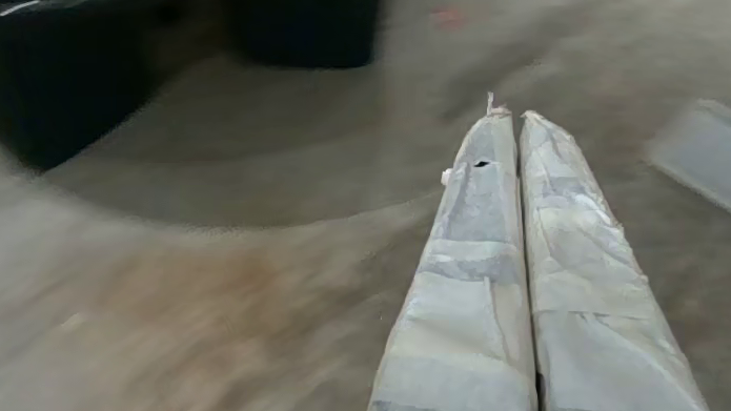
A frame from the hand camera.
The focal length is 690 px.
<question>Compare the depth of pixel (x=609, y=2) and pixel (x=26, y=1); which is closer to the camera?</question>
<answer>pixel (x=26, y=1)</answer>
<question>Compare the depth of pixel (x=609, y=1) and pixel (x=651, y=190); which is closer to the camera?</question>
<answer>pixel (x=651, y=190)</answer>
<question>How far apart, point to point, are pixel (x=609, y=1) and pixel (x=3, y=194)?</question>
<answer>around 42.1 inches</answer>
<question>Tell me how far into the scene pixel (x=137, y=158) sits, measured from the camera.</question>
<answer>around 41.4 inches</answer>
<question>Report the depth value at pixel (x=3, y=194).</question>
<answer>around 40.4 inches</answer>
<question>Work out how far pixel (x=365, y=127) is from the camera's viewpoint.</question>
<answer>around 41.9 inches</answer>
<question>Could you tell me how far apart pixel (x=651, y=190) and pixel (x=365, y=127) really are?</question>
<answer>around 17.4 inches</answer>
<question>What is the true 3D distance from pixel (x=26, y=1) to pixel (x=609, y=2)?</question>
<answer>around 40.4 inches</answer>
